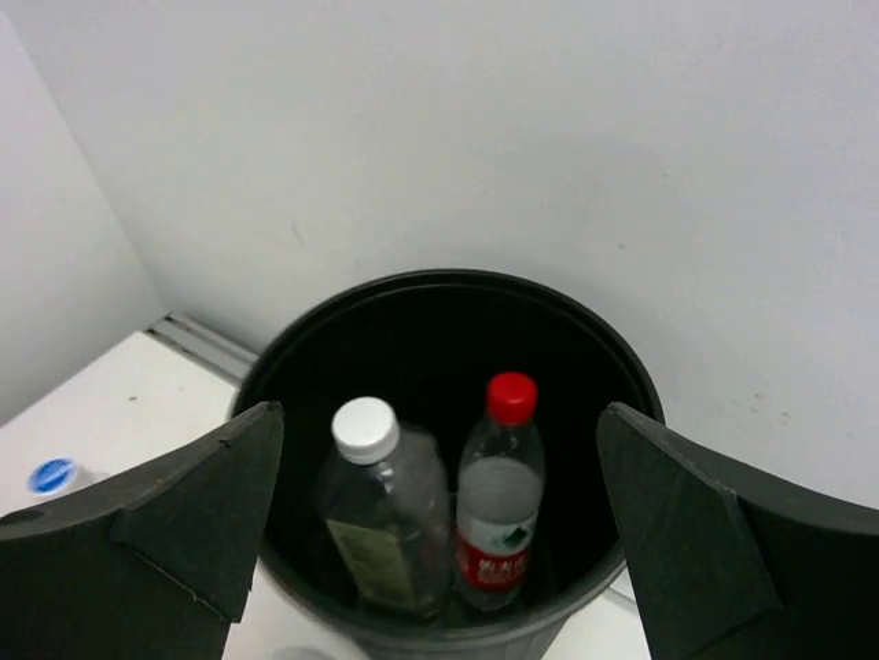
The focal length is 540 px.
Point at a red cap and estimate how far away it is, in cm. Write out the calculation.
Location: (511, 391)
Edges: (512, 373), (512, 424)
Size in pixels = 424 - 373 = 51 px
Physical size ≈ 2.7 cm
Depth = focal length × physical size / size in pixels = 540 × 2.7 / 51 = 28.6 cm
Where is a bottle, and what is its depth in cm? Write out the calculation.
Location: (501, 470)
Edges: (459, 489), (541, 494)
Size in pixels = √((541 - 459)² + (494 - 489)²) = 82 px
Physical size ≈ 5.0 cm
Depth = focal length × physical size / size in pixels = 540 × 5.0 / 82 = 32.9 cm
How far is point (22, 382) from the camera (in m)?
0.74
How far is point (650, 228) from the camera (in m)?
0.33
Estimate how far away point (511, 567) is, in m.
0.36
